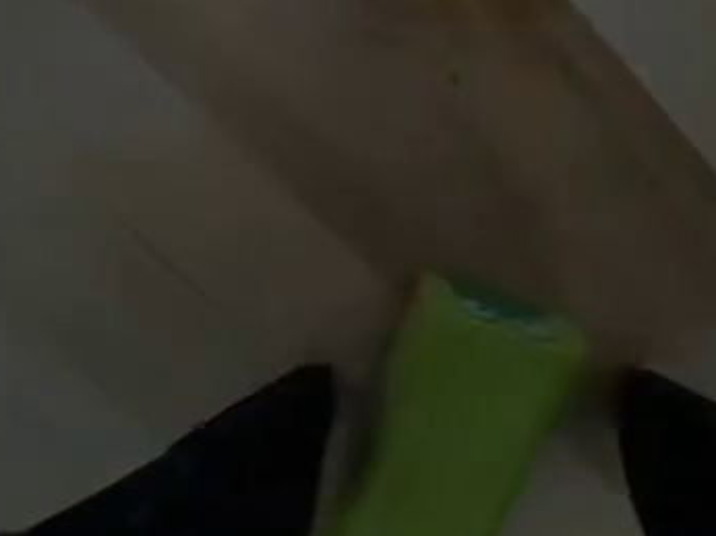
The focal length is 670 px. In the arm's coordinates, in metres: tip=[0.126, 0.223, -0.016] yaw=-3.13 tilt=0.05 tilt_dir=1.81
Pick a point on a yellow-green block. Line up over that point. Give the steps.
Yellow-green block: at (456, 448)
Where the gripper would land: (474, 387)
Error right in the picture: about -0.005 m
Error up in the picture: about 0.006 m (measured in the arm's xy plane; from this camera angle, the point appears below the landing spot)
Picture right, in the arm's axes = (cos(yaw), sin(yaw)) = (cos(-3.13), sin(-3.13)) = (-1.000, -0.012)
Picture up, in the arm's axes = (-sin(yaw), cos(yaw)) = (0.012, -1.000)
Move = error right * picture right + error up * picture up = -0.005 * (-1.000, -0.012) + 0.006 * (0.012, -1.000) = (0.005, -0.006) m
Target = tip + move = (0.126, 0.223) + (0.005, -0.006) = (0.131, 0.217) m
Length of the move = sqrt(0.005^2 + (-0.006)^2) = 0.008 m
Lined up before the move (within 0.02 m)? 0.008 < 0.02, so yes
